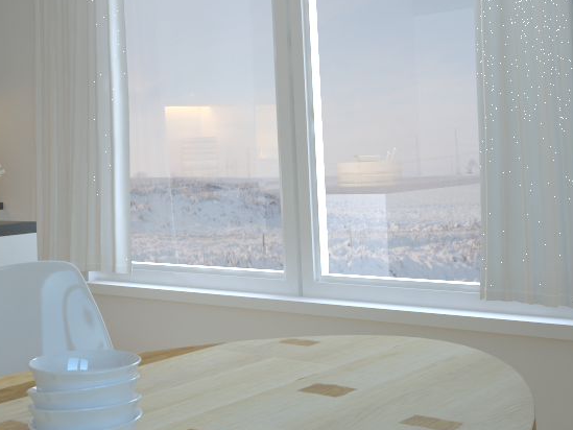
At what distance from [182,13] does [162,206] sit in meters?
0.95

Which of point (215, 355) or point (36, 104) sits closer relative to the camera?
point (215, 355)

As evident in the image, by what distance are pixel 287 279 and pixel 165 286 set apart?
29.3 inches

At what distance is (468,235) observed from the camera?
138 inches

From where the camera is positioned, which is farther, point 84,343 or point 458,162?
point 458,162

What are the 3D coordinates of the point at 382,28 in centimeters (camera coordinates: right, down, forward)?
(39, -75, 367)

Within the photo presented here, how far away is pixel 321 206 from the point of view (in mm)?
3940

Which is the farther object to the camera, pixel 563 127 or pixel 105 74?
pixel 105 74

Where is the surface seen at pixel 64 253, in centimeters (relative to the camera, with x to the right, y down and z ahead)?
(-114, 19, 481)

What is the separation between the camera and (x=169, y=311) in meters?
4.46

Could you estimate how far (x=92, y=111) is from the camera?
4.59 meters

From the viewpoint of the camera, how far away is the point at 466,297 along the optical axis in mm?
3496

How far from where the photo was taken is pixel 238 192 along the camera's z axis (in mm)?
4247

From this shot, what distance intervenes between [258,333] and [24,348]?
178 centimetres

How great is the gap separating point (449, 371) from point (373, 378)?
0.15m

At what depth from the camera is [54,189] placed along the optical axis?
4827 mm

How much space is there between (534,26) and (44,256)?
2.94 m

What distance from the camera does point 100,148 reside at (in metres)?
4.56

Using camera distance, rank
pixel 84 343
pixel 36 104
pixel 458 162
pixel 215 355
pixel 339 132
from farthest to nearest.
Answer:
pixel 36 104
pixel 339 132
pixel 458 162
pixel 84 343
pixel 215 355

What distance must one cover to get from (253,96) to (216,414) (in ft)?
8.85

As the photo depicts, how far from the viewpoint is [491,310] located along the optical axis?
3.43m

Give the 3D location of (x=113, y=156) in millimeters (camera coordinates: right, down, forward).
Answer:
(-849, -289, 4525)

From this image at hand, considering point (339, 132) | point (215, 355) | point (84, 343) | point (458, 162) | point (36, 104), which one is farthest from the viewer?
point (36, 104)
